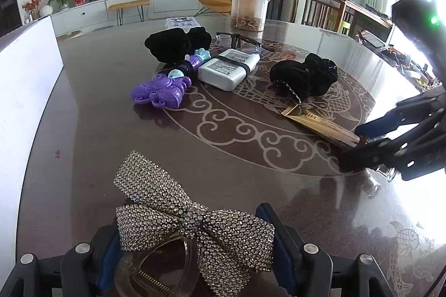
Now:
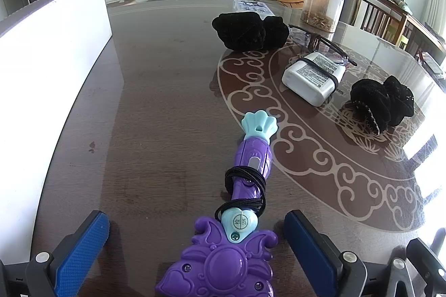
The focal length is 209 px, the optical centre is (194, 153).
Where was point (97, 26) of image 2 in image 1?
[49, 60]
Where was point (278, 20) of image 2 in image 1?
[201, 30]
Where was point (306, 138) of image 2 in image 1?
[228, 117]
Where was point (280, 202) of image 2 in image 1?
[210, 167]
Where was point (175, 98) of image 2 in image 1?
[119, 107]
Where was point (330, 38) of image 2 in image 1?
[259, 36]
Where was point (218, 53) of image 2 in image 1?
[152, 67]
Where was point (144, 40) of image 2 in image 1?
[91, 67]
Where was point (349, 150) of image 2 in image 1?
[271, 120]
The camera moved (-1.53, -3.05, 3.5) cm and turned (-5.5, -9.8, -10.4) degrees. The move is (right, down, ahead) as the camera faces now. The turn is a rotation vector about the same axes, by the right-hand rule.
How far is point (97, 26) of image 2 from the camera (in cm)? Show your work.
Same point in image 1: (49, 60)
Lens distortion: too large to triangulate
Estimated depth: about 20.9 cm
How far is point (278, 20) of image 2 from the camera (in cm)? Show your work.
Same point in image 1: (201, 30)
Lens distortion: too large to triangulate
Estimated depth: about 19.5 cm
